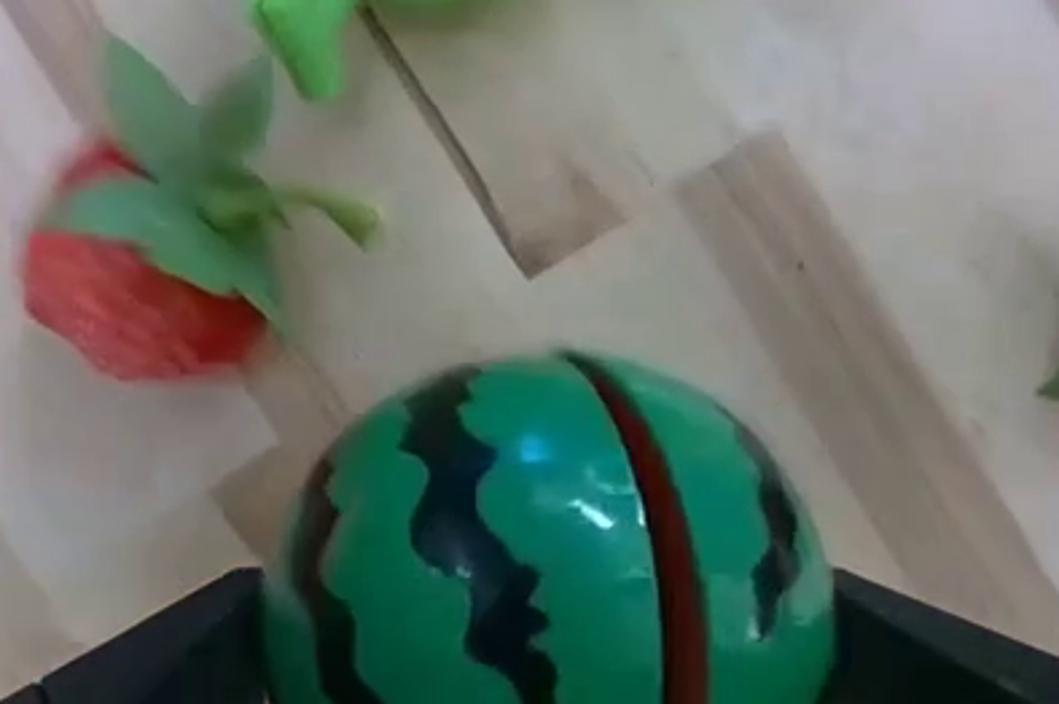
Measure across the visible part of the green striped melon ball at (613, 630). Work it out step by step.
Real size ≈ 5.9 cm
Edge pixels: (264, 630), (834, 630)
Apparent size = 834 − 264 = 570 px
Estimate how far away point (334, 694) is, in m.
0.084
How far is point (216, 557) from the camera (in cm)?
13.3
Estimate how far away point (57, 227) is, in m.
0.103
